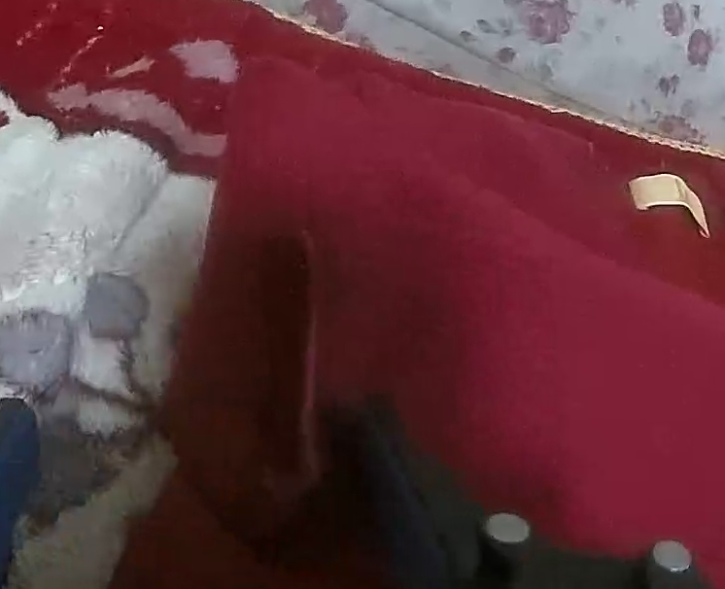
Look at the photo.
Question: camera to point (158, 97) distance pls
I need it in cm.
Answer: around 19.5 centimetres

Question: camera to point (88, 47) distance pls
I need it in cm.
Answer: around 22.4 centimetres

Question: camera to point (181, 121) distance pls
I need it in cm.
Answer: around 19.4 centimetres

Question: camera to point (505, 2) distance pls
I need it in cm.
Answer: around 27.4 centimetres

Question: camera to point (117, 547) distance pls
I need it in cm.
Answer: around 11.4 centimetres

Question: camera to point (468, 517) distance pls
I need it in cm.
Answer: around 8.4 centimetres

